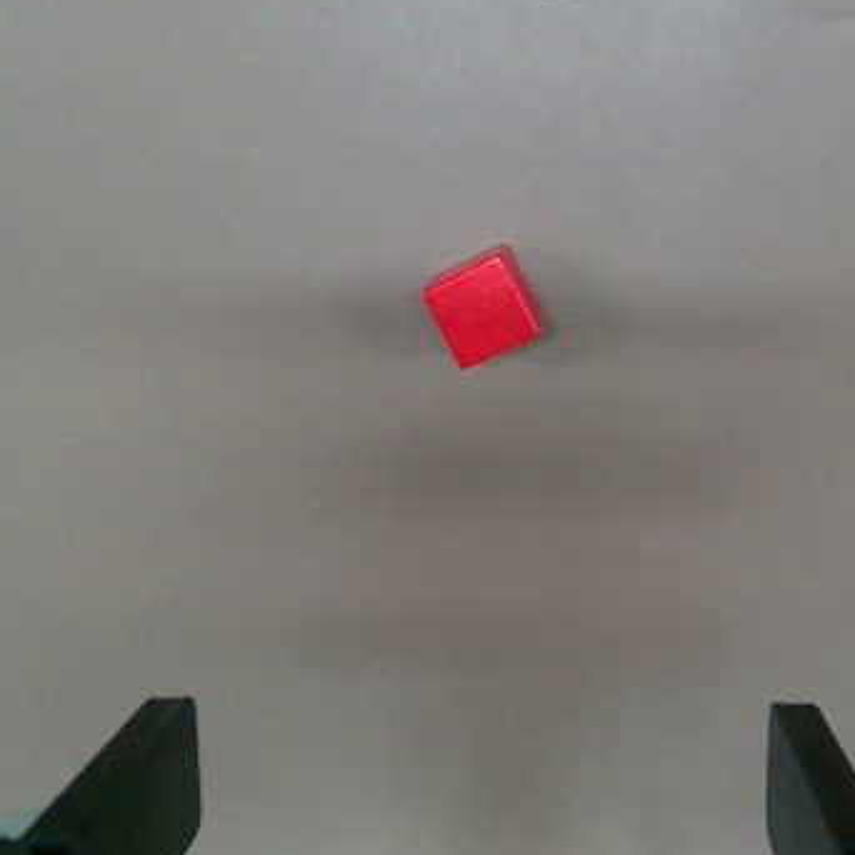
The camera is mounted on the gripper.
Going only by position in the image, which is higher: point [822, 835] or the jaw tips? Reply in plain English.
In the image, the jaw tips appear higher than point [822, 835].
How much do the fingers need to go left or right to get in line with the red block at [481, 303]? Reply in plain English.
It's 26 millimeters to the left.
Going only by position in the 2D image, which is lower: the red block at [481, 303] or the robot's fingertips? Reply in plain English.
In the 2D image, the robot's fingertips appear lower than the red block at [481, 303].
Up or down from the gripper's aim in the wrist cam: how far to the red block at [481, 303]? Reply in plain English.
Around 60 millimeters up, I think.
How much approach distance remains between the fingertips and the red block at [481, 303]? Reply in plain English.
I'd say 368 millimeters.
